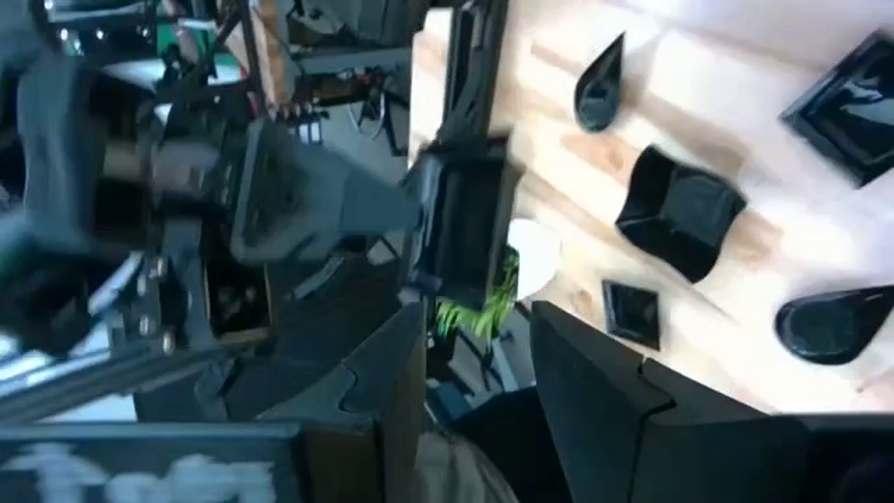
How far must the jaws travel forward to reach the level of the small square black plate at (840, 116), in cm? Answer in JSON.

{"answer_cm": 18.1}

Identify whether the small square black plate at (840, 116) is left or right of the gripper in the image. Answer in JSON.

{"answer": "right"}

